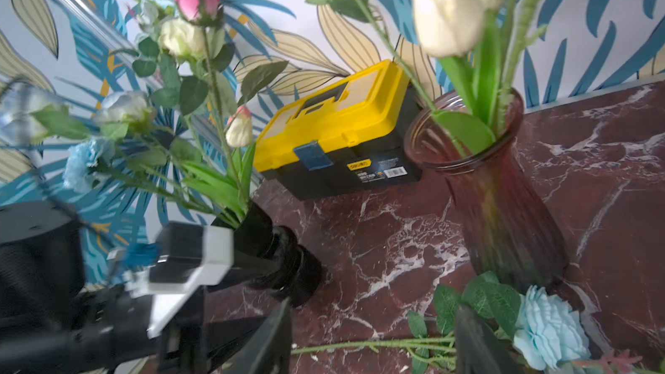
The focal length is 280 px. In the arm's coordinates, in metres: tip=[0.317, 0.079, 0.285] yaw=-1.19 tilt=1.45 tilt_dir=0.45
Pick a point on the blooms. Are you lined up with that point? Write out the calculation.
Blooms: at (550, 330)
Where the gripper would land if it went straight down: below the picture
Gap right in the picture ~ 0.057 m
Gap up in the picture ~ 0.071 m
Picture right, in the arm's axes = (cos(yaw), sin(yaw)) = (cos(-1.19), sin(-1.19)) = (0.372, -0.928)
Picture up, in the arm's axes = (-sin(yaw), cos(yaw)) = (0.928, 0.372)
Move = gap right * picture right + gap up * picture up = 0.057 * (0.372, -0.928) + 0.071 * (0.928, 0.372) = (0.087, -0.026) m
Goal = tip + move = (0.317, 0.079) + (0.087, -0.026) = (0.404, 0.053) m
Length of the move = sqrt(0.087**2 + (-0.026)**2) = 0.091 m
Lined up (within 0.02 m)? 0.091 >= 0.02, so no
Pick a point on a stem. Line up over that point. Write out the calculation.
Stem: at (366, 345)
Where the gripper would land if it went straight down: below the picture
Gap right in the picture ~ -0.158 m
Gap up in the picture ~ 0.125 m
Picture right, in the arm's axes = (cos(yaw), sin(yaw)) = (cos(-1.19), sin(-1.19)) = (0.372, -0.928)
Picture up, in the arm's axes = (-sin(yaw), cos(yaw)) = (0.928, 0.372)
Move = gap right * picture right + gap up * picture up = -0.158 * (0.372, -0.928) + 0.125 * (0.928, 0.372) = (0.057, 0.193) m
Goal = tip + move = (0.317, 0.079) + (0.057, 0.193) = (0.374, 0.272) m
Length of the move = sqrt(0.057**2 + 0.193**2) = 0.201 m
Lined up to begin with (within 0.02 m)? 0.201 >= 0.02, so no
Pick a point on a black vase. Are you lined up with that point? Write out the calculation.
Black vase: at (275, 242)
Where the gripper would land if it went straight down: below the picture
Gap right in the picture ~ -0.268 m
Gap up in the picture ~ 0.247 m
Picture right, in the arm's axes = (cos(yaw), sin(yaw)) = (cos(-1.19), sin(-1.19)) = (0.372, -0.928)
Picture up, in the arm's axes = (-sin(yaw), cos(yaw)) = (0.928, 0.372)
Move = gap right * picture right + gap up * picture up = -0.268 * (0.372, -0.928) + 0.247 * (0.928, 0.372) = (0.130, 0.341) m
Goal = tip + move = (0.317, 0.079) + (0.130, 0.341) = (0.447, 0.420) m
Length of the move = sqrt(0.130**2 + 0.341**2) = 0.365 m
Lined up (within 0.02 m)? 0.365 >= 0.02, so no
